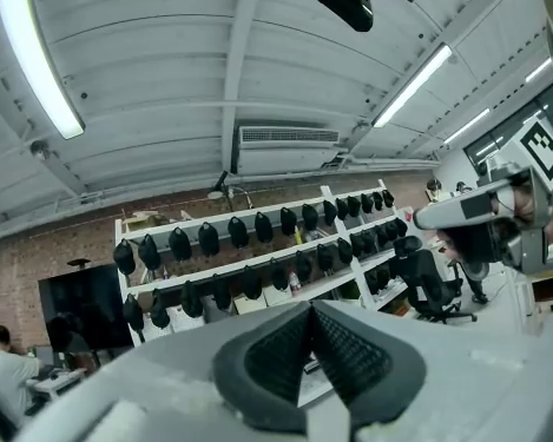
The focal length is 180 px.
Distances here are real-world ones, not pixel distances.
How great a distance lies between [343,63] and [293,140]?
3.097ft

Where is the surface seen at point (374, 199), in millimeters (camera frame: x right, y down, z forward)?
(1165, -250, 1901)

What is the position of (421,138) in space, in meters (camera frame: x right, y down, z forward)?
(2.808, -1.634, 2.560)

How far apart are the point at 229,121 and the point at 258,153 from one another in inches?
18.47

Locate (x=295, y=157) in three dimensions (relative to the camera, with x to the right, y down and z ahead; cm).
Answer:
(22.0, -78.3, 208.0)

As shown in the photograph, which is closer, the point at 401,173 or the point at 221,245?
the point at 221,245

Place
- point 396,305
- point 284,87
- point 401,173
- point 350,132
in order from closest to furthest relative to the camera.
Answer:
point 284,87
point 396,305
point 350,132
point 401,173

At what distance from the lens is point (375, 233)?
1795mm

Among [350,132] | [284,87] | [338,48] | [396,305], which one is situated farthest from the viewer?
[350,132]

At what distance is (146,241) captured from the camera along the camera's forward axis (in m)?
1.20

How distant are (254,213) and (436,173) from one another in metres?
5.02

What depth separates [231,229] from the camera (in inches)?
54.85

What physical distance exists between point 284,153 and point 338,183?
45.76 inches

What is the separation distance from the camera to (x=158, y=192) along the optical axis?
195.2 cm

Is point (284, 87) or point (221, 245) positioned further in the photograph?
point (221, 245)

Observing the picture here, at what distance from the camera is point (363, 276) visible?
1.58 meters

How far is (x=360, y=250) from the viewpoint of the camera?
5.308 ft

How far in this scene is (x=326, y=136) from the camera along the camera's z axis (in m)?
1.90

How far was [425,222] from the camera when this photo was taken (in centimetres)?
12.9

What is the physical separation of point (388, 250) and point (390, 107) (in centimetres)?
165.4

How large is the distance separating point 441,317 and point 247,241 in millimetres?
2149

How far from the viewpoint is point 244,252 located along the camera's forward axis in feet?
6.57
